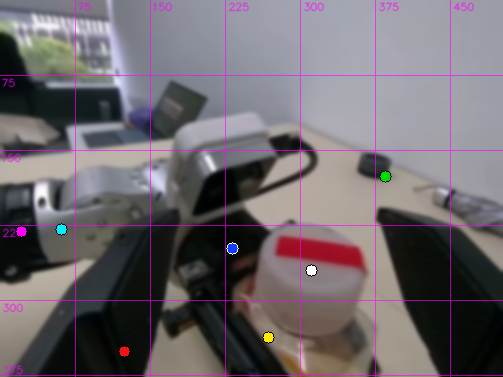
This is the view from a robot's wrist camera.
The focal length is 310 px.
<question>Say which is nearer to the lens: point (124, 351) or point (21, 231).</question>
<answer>point (124, 351)</answer>
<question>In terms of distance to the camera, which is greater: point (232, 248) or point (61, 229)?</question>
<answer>point (61, 229)</answer>
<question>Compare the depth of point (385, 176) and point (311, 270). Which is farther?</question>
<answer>point (385, 176)</answer>
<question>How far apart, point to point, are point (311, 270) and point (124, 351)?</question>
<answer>7 cm</answer>
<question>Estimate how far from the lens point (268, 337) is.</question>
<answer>12 cm</answer>
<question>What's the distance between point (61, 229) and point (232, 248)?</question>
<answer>11 cm</answer>
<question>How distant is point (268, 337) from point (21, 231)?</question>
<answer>17 cm</answer>
